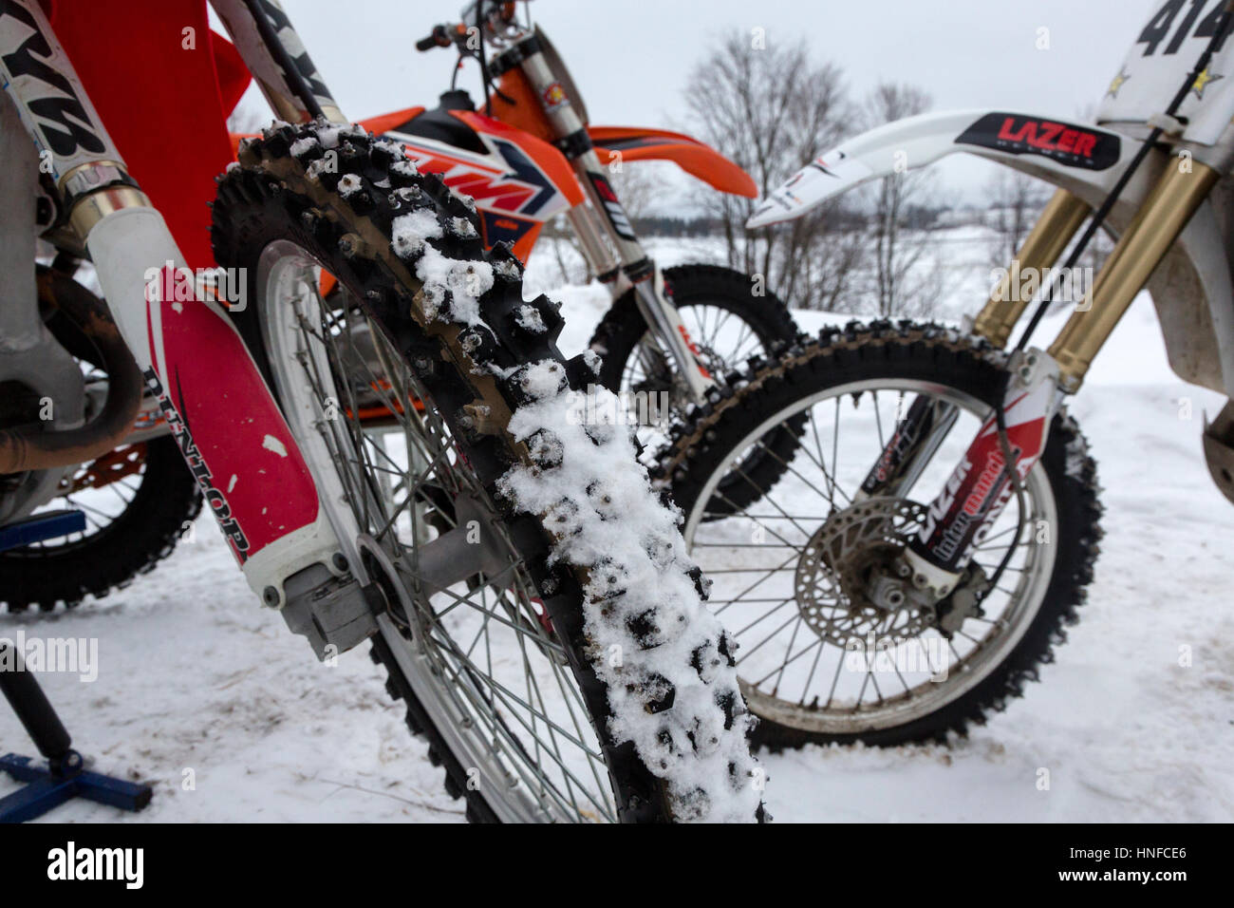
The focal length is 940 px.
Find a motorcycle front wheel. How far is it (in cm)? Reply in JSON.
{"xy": [484, 484], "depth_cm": 72.6}
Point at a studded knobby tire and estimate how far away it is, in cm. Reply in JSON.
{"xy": [439, 369], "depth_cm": 73.2}
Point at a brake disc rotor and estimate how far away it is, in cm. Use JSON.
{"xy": [852, 568], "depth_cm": 126.4}
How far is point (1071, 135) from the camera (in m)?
1.163
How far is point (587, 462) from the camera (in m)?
0.710
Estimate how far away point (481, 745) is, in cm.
98.1
